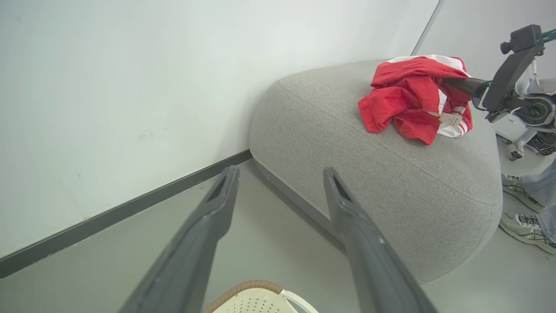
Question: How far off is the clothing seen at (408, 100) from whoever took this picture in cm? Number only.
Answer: 37.2

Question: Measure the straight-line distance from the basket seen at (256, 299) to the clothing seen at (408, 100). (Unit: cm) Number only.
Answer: 43.6

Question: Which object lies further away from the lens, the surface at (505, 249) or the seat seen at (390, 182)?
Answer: surface at (505, 249)

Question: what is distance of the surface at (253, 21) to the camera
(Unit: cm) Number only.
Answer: 44.0

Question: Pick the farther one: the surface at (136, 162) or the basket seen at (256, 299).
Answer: surface at (136, 162)

